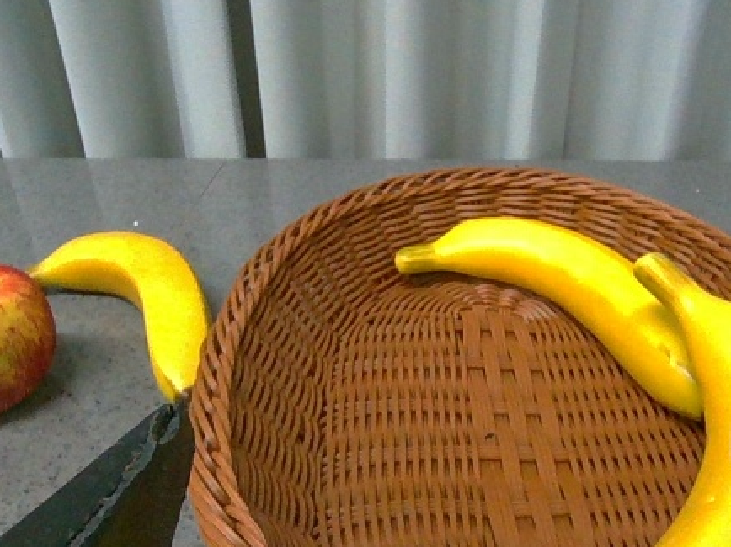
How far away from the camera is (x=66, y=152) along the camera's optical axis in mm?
681

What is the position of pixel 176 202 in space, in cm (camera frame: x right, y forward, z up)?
(-15.4, 55.2, 5.8)

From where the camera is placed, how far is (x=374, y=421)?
0.308 m

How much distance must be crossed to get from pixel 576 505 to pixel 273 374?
13.8 cm

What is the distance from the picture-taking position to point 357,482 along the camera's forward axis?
279 millimetres

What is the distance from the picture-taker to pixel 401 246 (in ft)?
1.332

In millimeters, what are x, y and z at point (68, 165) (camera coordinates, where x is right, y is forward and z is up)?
(-276, 629, 100)

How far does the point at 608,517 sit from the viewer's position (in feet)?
0.850

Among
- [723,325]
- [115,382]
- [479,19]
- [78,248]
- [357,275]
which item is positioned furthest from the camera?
[479,19]

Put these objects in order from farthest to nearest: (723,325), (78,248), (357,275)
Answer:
(78,248), (357,275), (723,325)

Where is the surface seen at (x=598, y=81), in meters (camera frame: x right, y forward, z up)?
(0.218, 0.616, 0.180)

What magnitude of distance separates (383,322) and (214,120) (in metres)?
0.345

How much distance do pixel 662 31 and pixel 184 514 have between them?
54.7 cm

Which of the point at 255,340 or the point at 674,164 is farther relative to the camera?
the point at 674,164

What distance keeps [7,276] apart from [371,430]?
0.198 metres

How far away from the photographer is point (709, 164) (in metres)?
0.601

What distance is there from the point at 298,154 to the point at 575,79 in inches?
10.62

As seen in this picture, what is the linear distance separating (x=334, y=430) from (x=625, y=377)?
0.146 metres

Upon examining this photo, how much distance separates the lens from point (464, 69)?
2.041ft

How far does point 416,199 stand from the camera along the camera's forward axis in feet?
1.339

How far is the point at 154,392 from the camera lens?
13.75 inches

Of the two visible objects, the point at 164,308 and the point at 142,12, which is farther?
the point at 142,12

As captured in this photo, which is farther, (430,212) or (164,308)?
(430,212)
